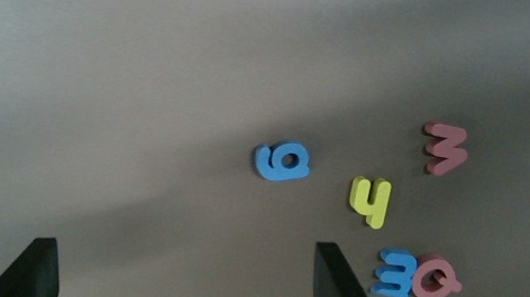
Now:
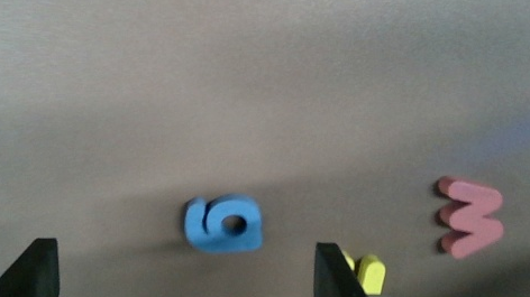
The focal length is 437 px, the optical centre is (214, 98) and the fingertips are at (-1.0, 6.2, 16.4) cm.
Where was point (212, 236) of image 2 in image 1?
[275, 169]
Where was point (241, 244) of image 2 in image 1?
[296, 174]
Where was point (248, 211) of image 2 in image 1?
[300, 150]
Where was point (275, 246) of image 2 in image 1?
[317, 174]
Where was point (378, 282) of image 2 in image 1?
[386, 196]
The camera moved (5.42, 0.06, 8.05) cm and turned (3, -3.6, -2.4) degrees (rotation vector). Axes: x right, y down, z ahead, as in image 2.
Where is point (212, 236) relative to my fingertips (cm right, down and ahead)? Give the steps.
Match in image 1: (275, 169)
Lens distortion: small
With the camera's turn undone = (275, 169) rotated by (-3, 3.6, 2.4) degrees = (300, 197)
Disparity in x = 300 - 212 = 88 px
Pixels from centre = 300 - 214 = 86 px
Depth = (focal length × move right - pixels from centre × move ahead) / disparity = (437 × 5.42 - 86 × 8.05) / 88 = (2368.54 - 692.3) / 88 = 1676.24 / 88 = 19.0 cm
Right of the camera = (x - centre x) × depth / focal length = (212 - 214) × 19.0 / 437 = -0.1 cm
Down from the camera = (y - centre y) × depth / focal length = (236 - 98) × 19.0 / 437 = 6.0 cm
Offset = (right, down, depth) - fingertips = (-0.1, 6.0, 19.0) - (-1.0, 6.2, 16.4) = (0.9, -0.2, 2.6) cm
Between the fingers? no
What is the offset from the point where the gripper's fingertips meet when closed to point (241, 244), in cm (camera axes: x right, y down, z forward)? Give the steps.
Match in image 1: (296, 174)
Lens distortion: small
With the camera's turn undone = (296, 174) rotated by (-3, 3.6, 2.4) degrees = (322, 203)
Disparity in x = 322 - 241 = 81 px
Pixels from centre = 322 - 214 = 108 px
Depth = (focal length × move right - pixels from centre × move ahead) / disparity = (437 × 5.42 - 108 × 8.05) / 81 = (2368.54 - 869.4) / 81 = 1499.14 / 81 = 18.5 cm
Right of the camera = (x - centre x) × depth / focal length = (241 - 214) × 18.5 / 437 = 1.1 cm
Down from the camera = (y - centre y) × depth / focal length = (244 - 98) × 18.5 / 437 = 6.2 cm
Offset = (right, down, depth) - fingertips = (1.1, 6.2, 18.5) - (-1.0, 6.2, 16.4) = (2.1, 0.0, 2.1) cm
Between the fingers? no
